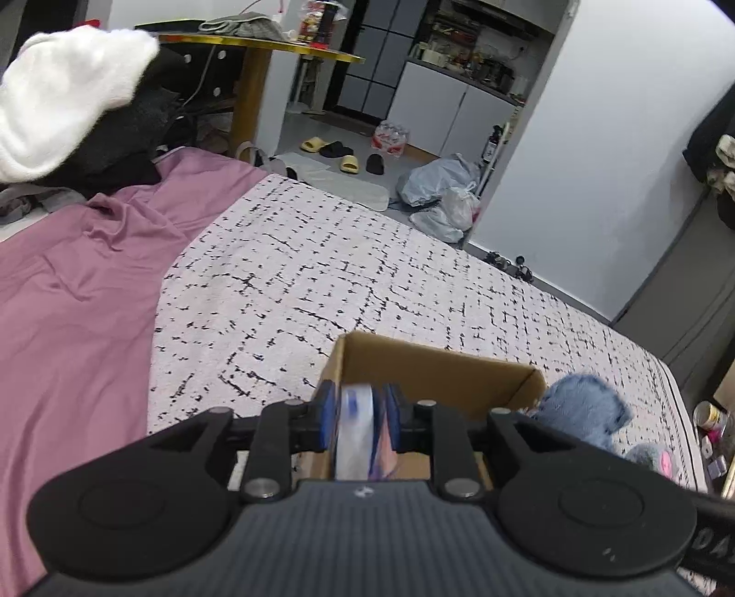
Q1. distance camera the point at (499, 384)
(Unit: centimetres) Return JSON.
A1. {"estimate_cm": 23.6}

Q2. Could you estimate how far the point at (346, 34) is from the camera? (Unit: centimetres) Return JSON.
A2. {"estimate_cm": 228.6}

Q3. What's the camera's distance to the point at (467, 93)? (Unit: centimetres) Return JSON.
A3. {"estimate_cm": 198.7}

